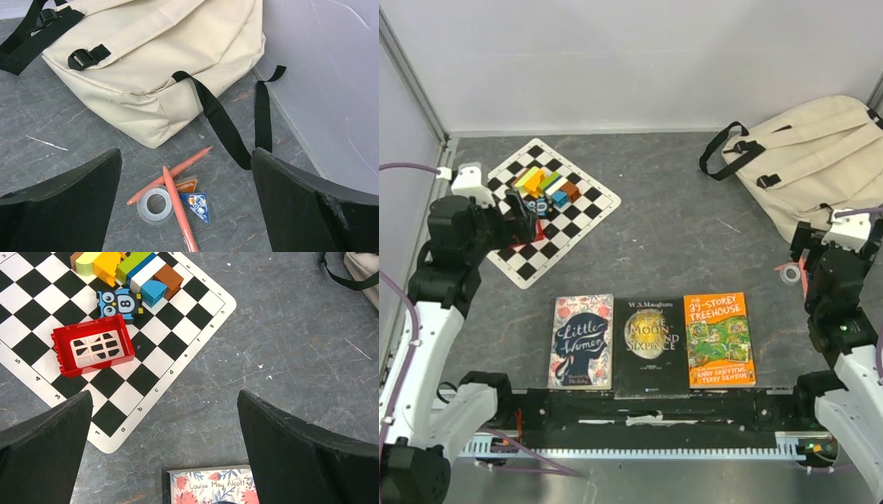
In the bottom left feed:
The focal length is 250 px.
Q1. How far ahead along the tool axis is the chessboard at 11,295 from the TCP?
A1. 23 cm

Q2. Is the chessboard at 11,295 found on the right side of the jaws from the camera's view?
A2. no

